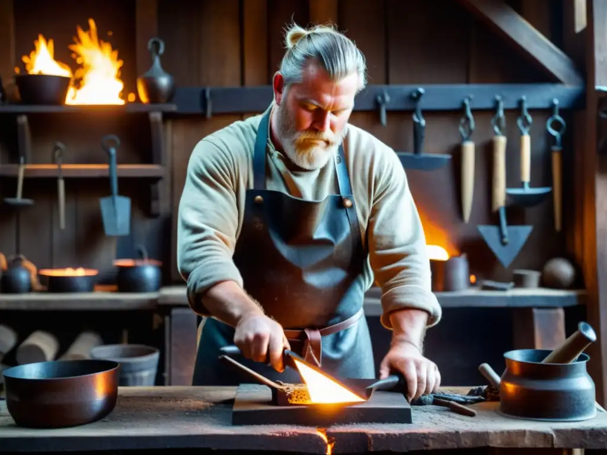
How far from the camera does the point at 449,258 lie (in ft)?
12.8

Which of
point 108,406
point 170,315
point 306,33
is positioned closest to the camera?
point 108,406

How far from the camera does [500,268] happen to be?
416cm

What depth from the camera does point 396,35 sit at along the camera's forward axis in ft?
13.8

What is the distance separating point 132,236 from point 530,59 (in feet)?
8.59

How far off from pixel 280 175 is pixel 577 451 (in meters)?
1.28

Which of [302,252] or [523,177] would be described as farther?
[523,177]

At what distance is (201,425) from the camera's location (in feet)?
5.58

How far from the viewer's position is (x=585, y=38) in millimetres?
3863

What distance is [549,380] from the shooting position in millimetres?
1731

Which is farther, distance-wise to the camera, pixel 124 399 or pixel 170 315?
pixel 170 315

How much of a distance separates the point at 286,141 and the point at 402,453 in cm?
110

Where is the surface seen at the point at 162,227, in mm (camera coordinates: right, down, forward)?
(-865, -2, 4184)

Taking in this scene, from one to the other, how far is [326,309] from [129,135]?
223 cm

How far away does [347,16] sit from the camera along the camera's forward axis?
4.20 m

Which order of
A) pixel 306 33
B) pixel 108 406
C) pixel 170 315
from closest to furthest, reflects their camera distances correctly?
pixel 108 406
pixel 306 33
pixel 170 315

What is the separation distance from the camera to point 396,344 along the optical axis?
1996 mm

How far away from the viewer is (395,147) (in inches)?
163

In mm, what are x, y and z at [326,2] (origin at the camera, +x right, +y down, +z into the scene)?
(137, -1350, 4074)

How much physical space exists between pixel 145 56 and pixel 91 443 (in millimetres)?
2870

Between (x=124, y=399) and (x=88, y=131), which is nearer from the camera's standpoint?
(x=124, y=399)

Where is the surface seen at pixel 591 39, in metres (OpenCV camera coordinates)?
(1.61, -1.05, 3.80)

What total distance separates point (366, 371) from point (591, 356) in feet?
6.08
